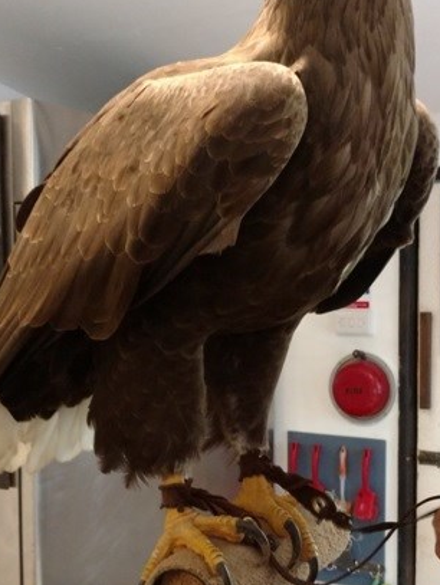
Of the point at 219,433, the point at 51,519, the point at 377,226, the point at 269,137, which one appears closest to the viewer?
the point at 269,137

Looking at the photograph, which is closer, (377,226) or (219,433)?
(377,226)

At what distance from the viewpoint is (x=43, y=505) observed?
2.07 metres

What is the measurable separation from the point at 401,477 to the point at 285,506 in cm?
168

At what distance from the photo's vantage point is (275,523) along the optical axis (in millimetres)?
1031

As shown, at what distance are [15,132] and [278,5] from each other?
129cm

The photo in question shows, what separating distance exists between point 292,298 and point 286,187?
0.14 m

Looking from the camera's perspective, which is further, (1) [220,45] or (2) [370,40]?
(1) [220,45]

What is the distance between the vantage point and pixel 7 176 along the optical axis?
2100mm

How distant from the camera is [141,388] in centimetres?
102

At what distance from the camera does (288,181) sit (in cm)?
89

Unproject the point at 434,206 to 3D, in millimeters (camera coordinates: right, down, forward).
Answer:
(690, -273, 2634)

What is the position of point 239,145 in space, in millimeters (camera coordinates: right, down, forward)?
(19, -142, 813)

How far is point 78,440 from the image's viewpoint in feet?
4.56

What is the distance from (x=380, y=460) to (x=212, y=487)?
57 cm

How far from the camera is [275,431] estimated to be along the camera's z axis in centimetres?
285

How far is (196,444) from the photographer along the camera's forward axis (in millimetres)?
1030

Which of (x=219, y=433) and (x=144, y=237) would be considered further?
(x=219, y=433)

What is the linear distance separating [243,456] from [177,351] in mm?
227

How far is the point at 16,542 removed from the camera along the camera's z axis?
207cm

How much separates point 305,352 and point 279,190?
1.98 meters

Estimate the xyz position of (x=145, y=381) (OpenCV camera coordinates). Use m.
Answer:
(-0.09, 0.11, 1.02)

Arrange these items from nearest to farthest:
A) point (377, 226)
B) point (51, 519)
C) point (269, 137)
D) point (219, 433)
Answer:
point (269, 137)
point (377, 226)
point (219, 433)
point (51, 519)
